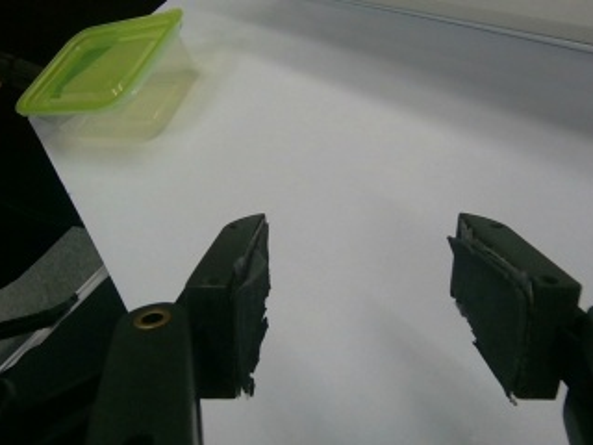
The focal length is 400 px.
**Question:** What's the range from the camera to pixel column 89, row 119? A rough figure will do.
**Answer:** 16 in.

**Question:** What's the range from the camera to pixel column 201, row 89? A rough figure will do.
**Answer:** 14 in.

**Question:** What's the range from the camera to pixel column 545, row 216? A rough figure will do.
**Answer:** 7 in.

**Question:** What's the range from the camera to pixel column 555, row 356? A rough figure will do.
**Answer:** 3 in.

